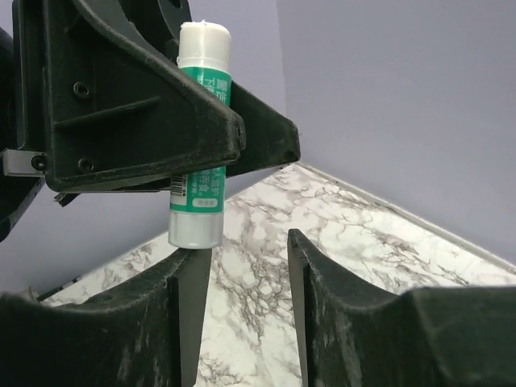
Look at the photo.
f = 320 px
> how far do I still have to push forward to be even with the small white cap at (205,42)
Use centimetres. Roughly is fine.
2 centimetres
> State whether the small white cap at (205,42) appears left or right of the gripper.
left
